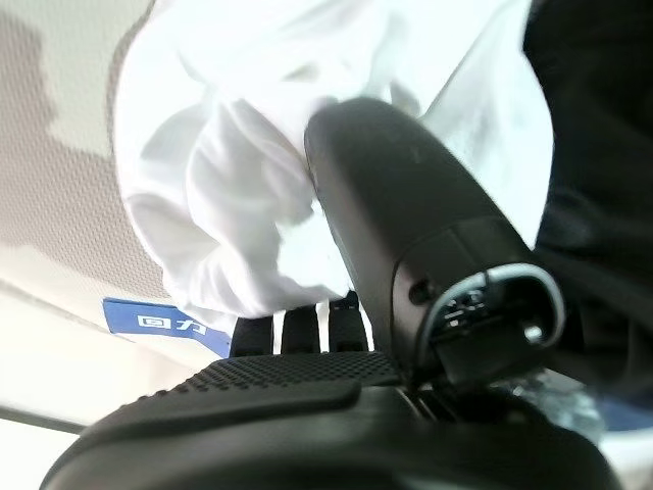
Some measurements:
Relative to the camera, the spot at pixel (x=233, y=87) sits at a depth of 4 in.
The camera is separated from the spot at pixel (x=209, y=39) by 4 in.
The scene depth at the spot at pixel (x=225, y=25) is 4 in.
Seen from the camera, the spot at pixel (x=247, y=105) lies at a depth of 4 in.
Between the spot at pixel (x=225, y=25) and the spot at pixel (x=247, y=105), the distance is 1 in.
